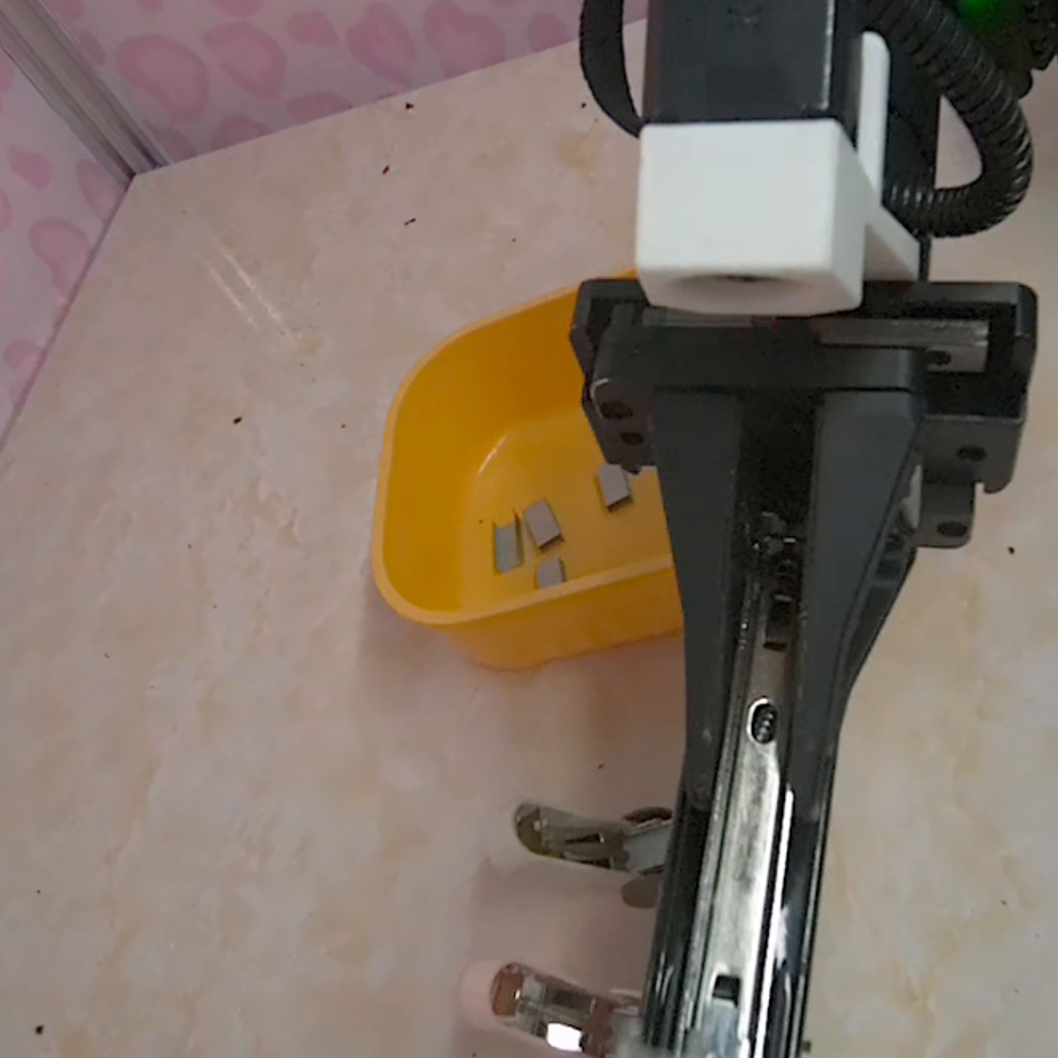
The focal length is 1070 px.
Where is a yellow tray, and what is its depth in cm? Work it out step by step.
Position in the image: (436, 468)
Edge pixels: (469, 327), (544, 664)
Size in the image = sqrt((544 - 469)^2 + (664 - 327)^2) = 345 px
True size ≈ 16.7 cm
Depth = focal length * true size / size in the image = 1070 * 16.7 / 345 = 51.8 cm
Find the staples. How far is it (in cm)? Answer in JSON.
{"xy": [543, 524], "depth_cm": 52.0}
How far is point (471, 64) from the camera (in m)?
0.849
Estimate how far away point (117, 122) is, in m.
0.885
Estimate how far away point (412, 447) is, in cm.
51.3
